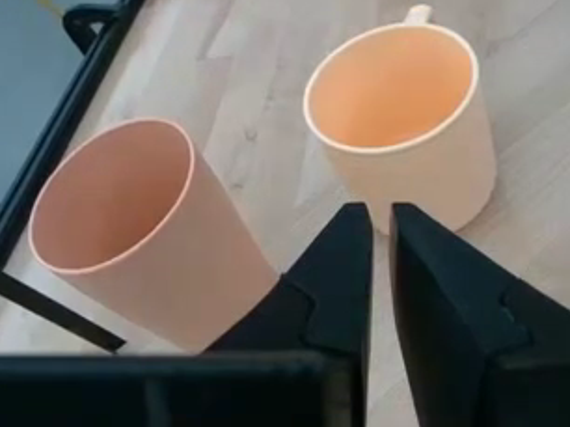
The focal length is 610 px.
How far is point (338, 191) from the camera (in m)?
0.373
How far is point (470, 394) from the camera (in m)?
0.064
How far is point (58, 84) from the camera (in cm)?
232.5
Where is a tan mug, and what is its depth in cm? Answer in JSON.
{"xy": [397, 120], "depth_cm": 34.4}
